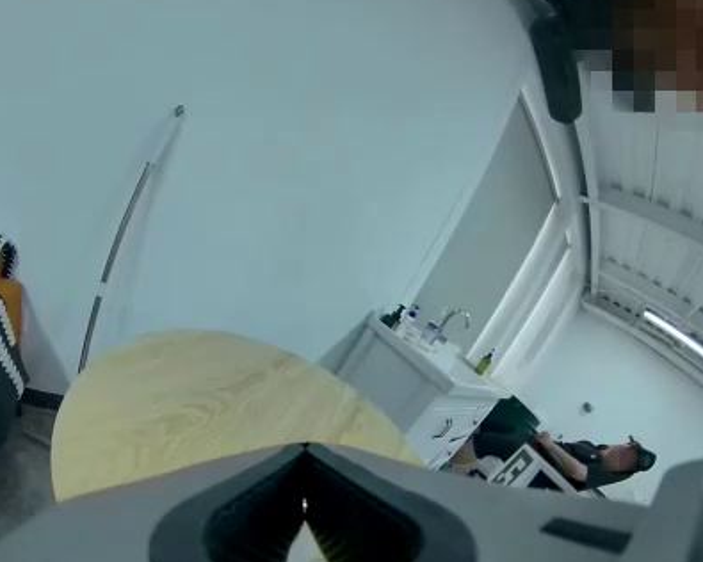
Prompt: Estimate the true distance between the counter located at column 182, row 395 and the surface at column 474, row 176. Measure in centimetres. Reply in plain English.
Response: ~149.6 cm

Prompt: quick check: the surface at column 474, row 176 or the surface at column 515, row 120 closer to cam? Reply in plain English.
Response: The surface at column 474, row 176 sits closer.

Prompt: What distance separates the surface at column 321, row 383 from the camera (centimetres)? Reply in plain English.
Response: 56.6 cm, roughly.

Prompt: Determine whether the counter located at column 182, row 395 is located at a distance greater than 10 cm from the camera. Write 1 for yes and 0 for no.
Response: 1

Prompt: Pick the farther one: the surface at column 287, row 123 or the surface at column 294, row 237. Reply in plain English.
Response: The surface at column 294, row 237 is deeper.

